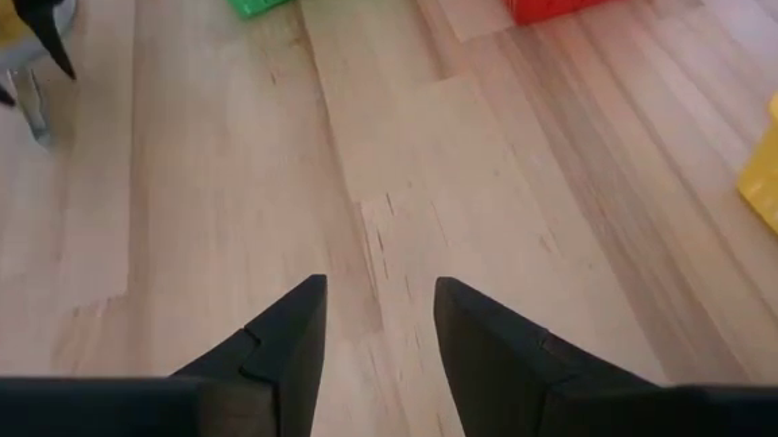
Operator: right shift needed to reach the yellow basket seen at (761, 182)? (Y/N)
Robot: Y
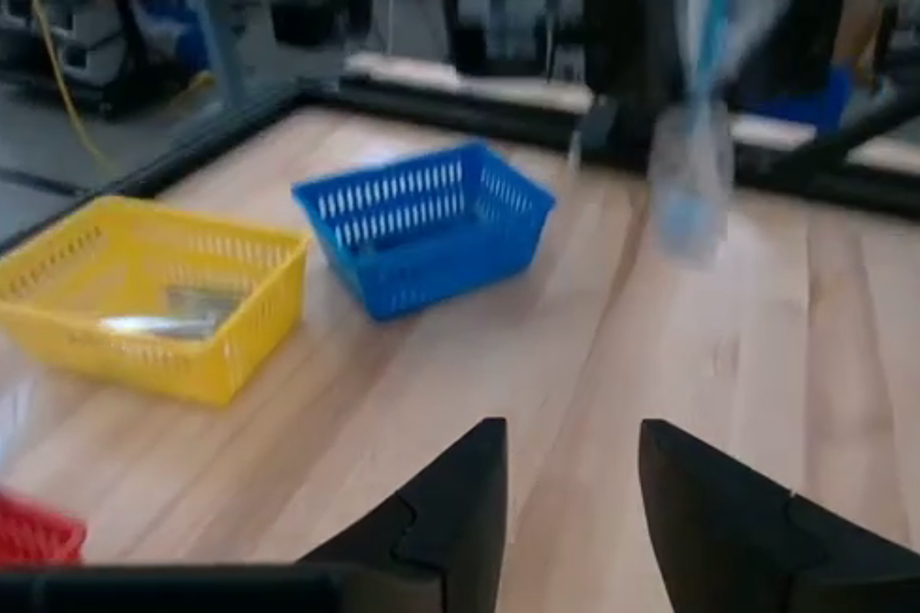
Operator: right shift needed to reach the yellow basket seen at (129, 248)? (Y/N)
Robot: N
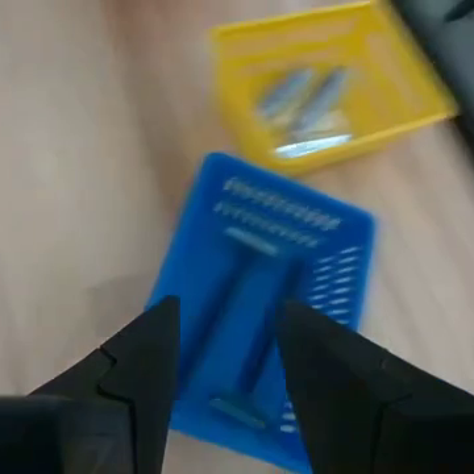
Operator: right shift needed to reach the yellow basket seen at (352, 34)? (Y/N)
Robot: Y
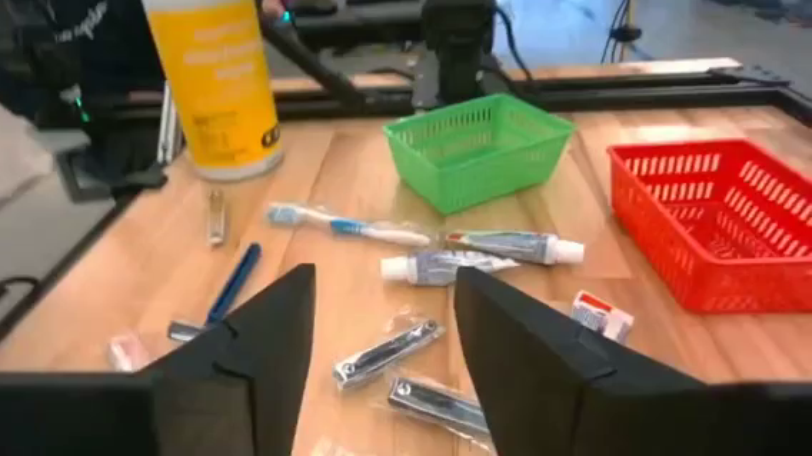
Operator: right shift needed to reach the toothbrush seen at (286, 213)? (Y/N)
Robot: N
